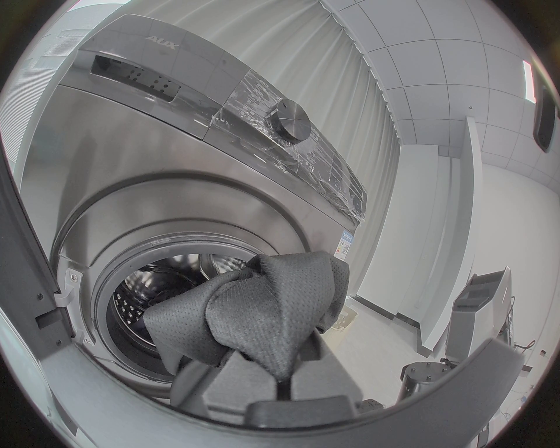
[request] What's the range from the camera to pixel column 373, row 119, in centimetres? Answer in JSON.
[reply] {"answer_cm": 133.0}
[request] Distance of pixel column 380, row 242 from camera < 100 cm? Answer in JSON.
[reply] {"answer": false}
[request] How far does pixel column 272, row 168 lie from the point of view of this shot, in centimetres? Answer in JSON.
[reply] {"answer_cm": 18.4}
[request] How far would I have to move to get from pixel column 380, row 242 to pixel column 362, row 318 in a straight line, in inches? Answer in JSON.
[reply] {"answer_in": 46.6}
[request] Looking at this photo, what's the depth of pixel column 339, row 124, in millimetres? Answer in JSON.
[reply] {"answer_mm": 1000}
